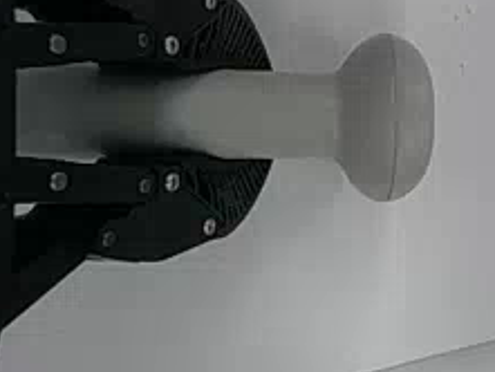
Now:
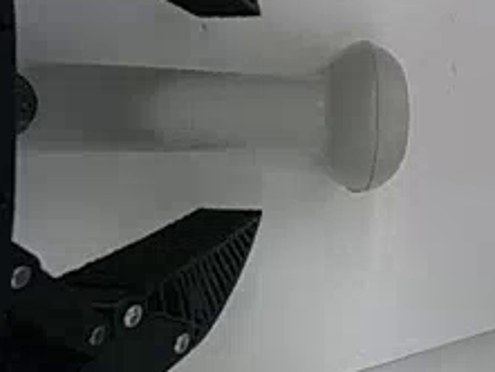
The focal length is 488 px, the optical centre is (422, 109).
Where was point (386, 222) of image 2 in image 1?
[382, 224]
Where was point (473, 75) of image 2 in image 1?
[484, 71]
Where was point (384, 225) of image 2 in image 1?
[379, 227]
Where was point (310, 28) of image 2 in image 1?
[306, 17]
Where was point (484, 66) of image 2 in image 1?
out of view
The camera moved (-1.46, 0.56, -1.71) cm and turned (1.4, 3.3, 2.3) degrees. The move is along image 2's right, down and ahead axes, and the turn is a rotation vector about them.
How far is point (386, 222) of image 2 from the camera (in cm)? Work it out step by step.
Match in image 1: (382, 224)
Lens distortion: small
Without the rotation = (382, 224) rotated by (-1.4, -3.3, -2.3) degrees = (358, 240)
Disparity in x = 358 - 386 = -28 px
Pixels from centre = 358 - 422 = -64 px
Depth = (focal length * move right - pixels from centre * move ahead) / disparity = (488 * (-1.46) - (-64) * (-1.71)) / (-28) = (-712.48 - 109.44) / (-28) = -821.92 / (-28) = 29.4 cm
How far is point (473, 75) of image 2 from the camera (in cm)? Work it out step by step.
Match in image 1: (484, 71)
Lens distortion: small
Without the rotation = (484, 71) rotated by (-1.4, -3.3, -2.3) degrees = (454, 81)
Disparity in x = 454 - 473 = -19 px
Pixels from centre = 454 - 422 = 32 px
Depth = (focal length * move right - pixels from centre * move ahead) / disparity = (488 * (-1.46) - 32 * (-1.71)) / (-19) = (-712.48 - (-54.72)) / (-19) = -657.76 / (-19) = 34.6 cm
